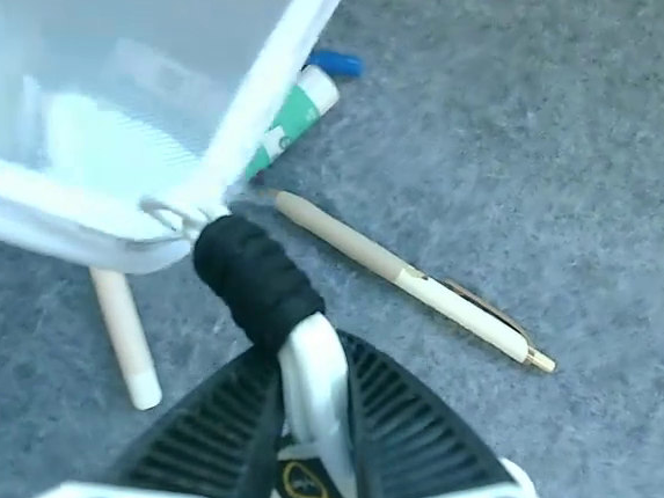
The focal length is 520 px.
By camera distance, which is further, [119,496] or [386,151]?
[386,151]

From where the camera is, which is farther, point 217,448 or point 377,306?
point 377,306

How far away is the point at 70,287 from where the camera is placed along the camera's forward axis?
0.234 m

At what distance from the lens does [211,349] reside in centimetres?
23.2

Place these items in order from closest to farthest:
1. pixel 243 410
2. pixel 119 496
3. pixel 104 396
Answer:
1. pixel 119 496
2. pixel 243 410
3. pixel 104 396

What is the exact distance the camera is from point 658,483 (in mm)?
229

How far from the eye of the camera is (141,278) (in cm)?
23.5

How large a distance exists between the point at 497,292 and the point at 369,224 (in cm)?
6.7

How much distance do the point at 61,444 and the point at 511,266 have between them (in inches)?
8.28

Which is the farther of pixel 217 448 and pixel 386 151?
pixel 386 151

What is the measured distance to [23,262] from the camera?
0.236 meters

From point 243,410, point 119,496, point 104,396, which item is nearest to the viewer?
point 119,496

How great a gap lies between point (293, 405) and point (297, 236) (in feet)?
0.444

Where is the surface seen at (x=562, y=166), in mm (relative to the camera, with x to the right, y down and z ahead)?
(111, -40, 247)

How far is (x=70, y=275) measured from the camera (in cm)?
23.5

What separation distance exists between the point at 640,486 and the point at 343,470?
0.190 metres

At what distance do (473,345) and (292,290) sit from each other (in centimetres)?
15.0

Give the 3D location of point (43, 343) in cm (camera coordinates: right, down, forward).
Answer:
(-12.3, 4.0, 23.1)

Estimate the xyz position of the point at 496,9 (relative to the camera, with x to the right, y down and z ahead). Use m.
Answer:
(0.082, -0.119, 0.257)

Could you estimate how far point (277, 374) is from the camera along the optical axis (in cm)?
11.0

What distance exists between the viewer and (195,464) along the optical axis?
0.281 ft

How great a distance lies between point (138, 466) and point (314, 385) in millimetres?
36

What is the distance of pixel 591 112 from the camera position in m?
0.251
